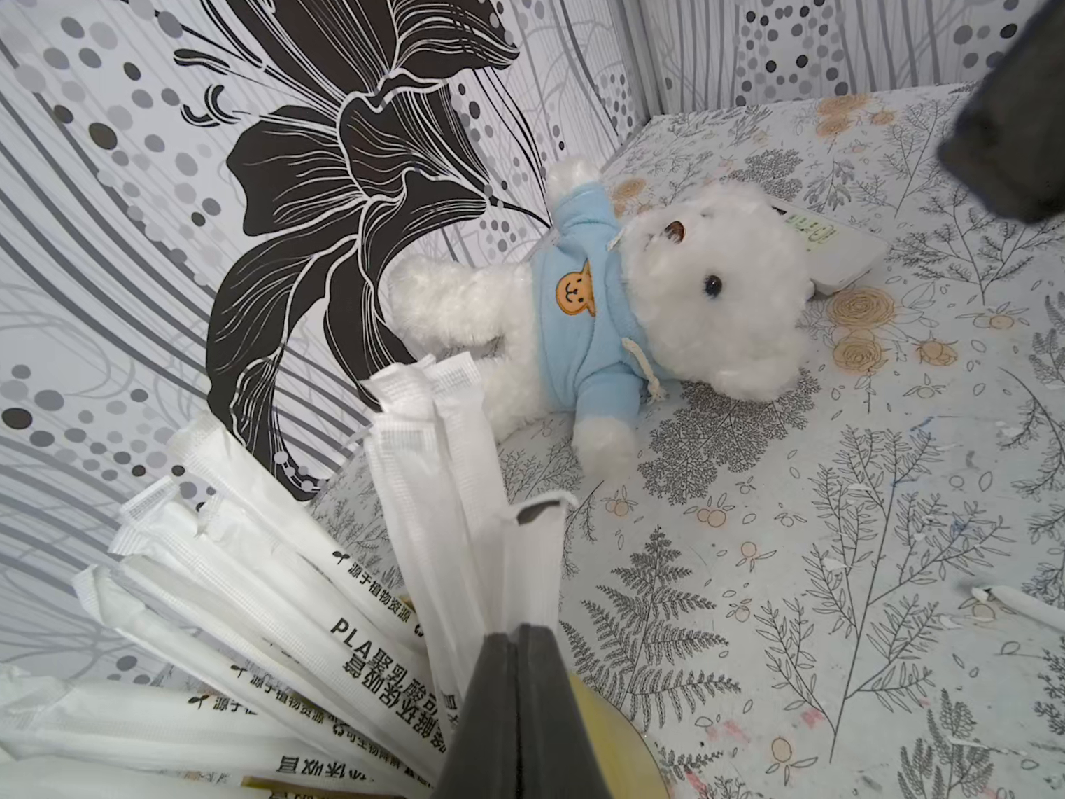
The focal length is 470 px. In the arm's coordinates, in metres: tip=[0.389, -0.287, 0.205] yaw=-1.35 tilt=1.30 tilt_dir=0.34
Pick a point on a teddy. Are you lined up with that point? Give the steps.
Teddy: at (678, 295)
Spot straight below the gripper: (688, 793)
Gap right in the picture ≈ 0.068 m (as if seen from straight overhead; perspective puts the point's pixel left of the landing spot)
Gap up in the picture ≈ 0.210 m
Picture right, in the arm's axes = (cos(yaw), sin(yaw)) = (cos(-1.35), sin(-1.35)) = (0.219, -0.976)
Picture up, in the arm's axes = (-sin(yaw), cos(yaw)) = (0.976, 0.219)
Move = gap right × picture right + gap up × picture up = 0.068 × (0.219, -0.976) + 0.210 × (0.976, 0.219) = (0.220, -0.020) m
Goal = tip + move = (0.389, -0.287) + (0.220, -0.020) = (0.609, -0.307) m
Length of the move = √(0.220² + (-0.020)²) = 0.221 m
Lined up (within 0.02 m)? 0.221 ≥ 0.02, so no
